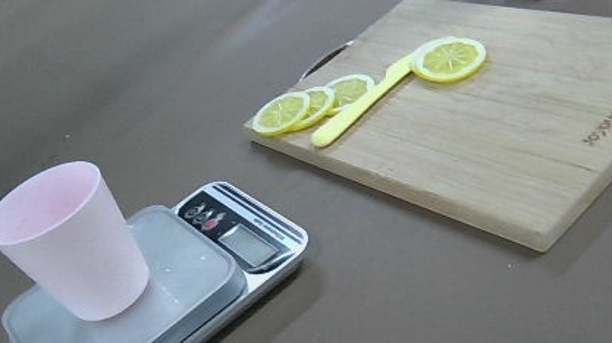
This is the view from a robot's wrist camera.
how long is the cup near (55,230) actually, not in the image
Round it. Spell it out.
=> Ten centimetres
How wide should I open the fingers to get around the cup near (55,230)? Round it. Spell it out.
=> Seven centimetres
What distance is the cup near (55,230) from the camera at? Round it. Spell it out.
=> Thirty-eight centimetres
